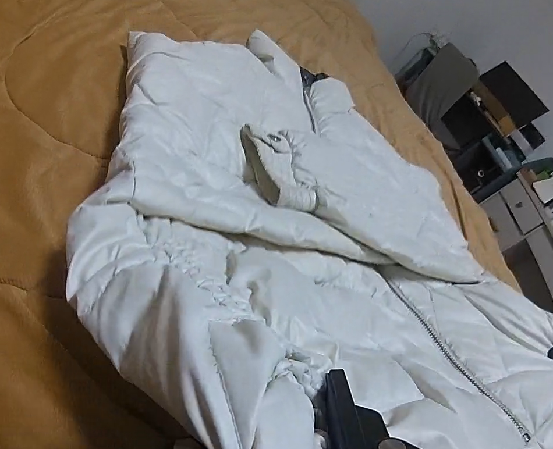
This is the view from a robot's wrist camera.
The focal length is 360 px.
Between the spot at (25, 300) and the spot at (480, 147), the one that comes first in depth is the spot at (25, 300).
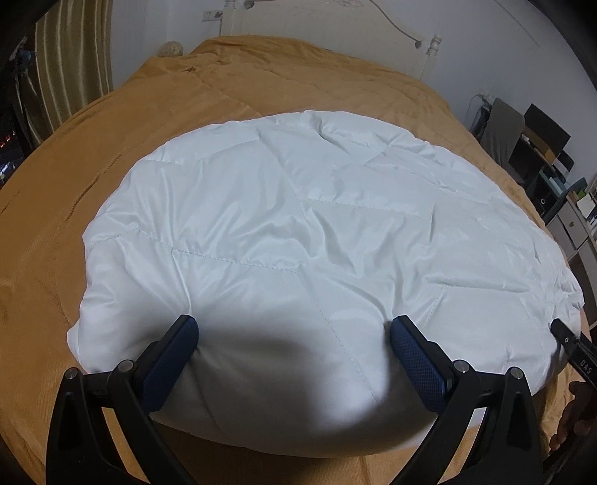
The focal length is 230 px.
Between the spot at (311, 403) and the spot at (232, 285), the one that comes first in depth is the spot at (311, 403).
